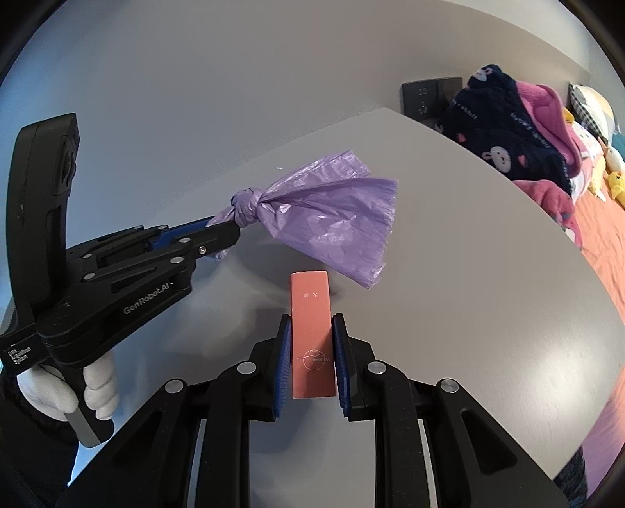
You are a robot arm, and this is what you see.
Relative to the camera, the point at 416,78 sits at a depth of thirty-one centimetres.
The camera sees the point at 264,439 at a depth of thirteen centimetres.
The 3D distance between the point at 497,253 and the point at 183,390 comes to twenty-three centimetres.
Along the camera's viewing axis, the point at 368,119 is thirty-two centimetres out.
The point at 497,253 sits sixteen centimetres from the camera.
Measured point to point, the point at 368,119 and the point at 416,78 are fifteen centimetres apart.
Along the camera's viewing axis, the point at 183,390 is six centimetres out.
